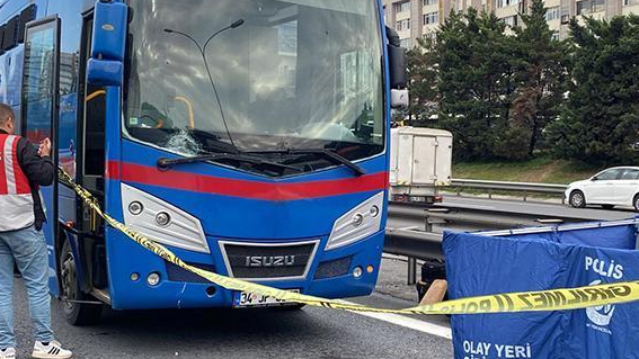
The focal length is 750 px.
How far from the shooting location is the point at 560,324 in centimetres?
424

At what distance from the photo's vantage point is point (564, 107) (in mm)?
38405

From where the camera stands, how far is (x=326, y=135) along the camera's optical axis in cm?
594

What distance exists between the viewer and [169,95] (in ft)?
17.9

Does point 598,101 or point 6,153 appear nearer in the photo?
point 6,153

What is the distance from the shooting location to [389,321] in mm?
6865

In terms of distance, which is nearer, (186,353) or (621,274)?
(621,274)

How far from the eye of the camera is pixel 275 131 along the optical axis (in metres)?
5.73

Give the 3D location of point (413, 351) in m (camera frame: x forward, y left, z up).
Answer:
(5.86, -0.72, -1.33)

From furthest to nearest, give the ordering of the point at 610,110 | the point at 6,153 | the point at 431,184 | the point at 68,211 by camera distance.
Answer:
the point at 610,110, the point at 431,184, the point at 68,211, the point at 6,153

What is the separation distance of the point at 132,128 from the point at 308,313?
2.80 metres

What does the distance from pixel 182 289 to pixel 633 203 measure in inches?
868

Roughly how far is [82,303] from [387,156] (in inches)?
111

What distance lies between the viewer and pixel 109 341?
19.7ft

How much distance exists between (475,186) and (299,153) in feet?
96.2

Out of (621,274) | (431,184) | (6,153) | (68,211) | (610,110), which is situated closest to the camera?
(621,274)

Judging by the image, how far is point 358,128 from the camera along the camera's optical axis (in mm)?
6158

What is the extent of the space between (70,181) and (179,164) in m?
1.21

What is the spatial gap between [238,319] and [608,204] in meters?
21.2

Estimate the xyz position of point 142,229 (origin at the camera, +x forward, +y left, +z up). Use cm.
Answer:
(531, 126, -35)

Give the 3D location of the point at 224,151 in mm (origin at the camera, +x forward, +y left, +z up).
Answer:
(5525, 699, 208)

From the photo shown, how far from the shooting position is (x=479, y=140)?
149ft
